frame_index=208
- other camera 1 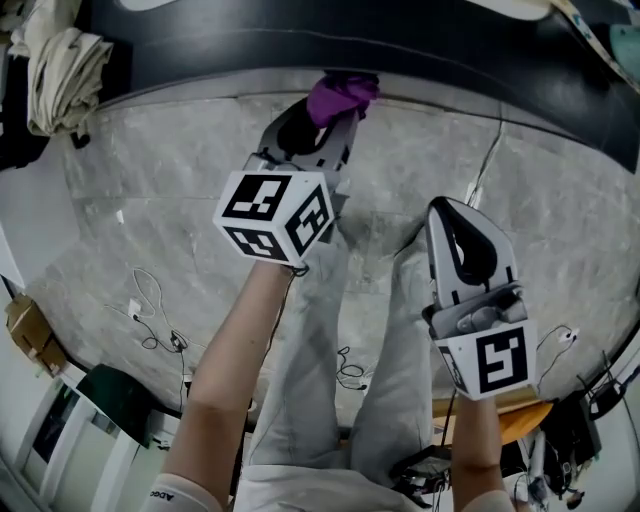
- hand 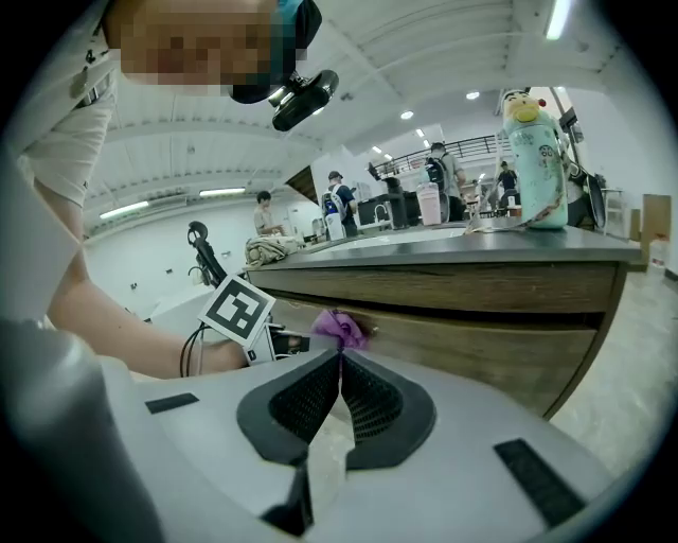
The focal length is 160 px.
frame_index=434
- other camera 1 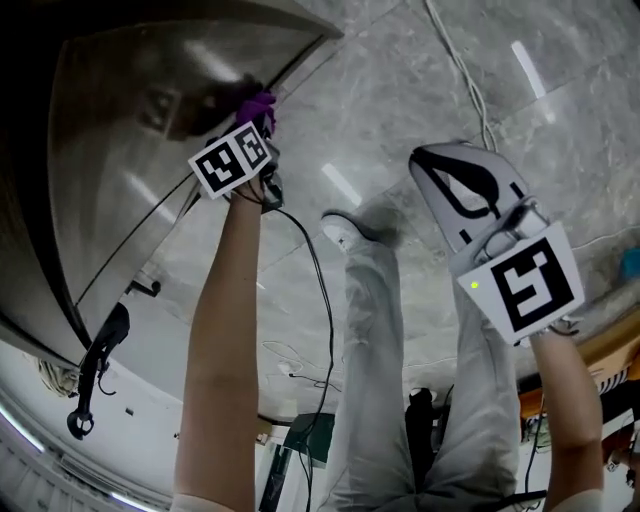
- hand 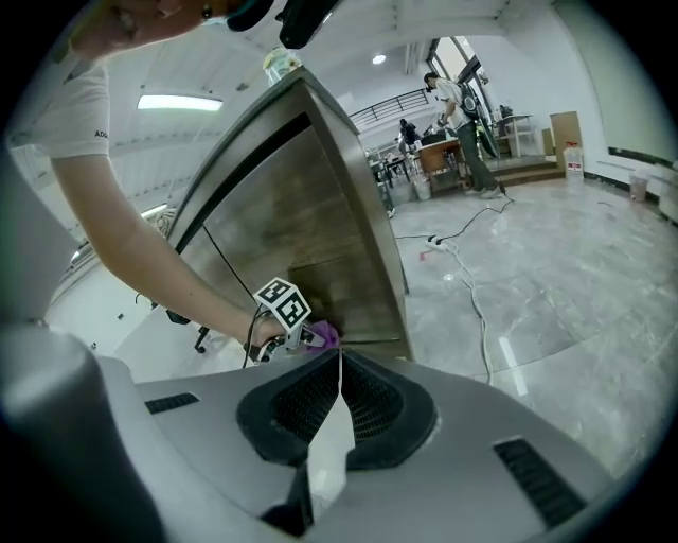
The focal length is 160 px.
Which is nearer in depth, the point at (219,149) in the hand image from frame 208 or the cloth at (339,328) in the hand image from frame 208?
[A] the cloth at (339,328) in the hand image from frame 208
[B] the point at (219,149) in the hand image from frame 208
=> A
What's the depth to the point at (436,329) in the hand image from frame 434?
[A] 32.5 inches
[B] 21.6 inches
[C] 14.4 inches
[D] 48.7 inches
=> B
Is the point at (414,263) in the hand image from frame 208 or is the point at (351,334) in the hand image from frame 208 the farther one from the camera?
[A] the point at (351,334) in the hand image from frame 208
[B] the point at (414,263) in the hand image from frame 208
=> A
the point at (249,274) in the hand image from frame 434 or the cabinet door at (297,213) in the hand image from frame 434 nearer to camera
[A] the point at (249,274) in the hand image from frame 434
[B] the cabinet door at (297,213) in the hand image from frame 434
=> B
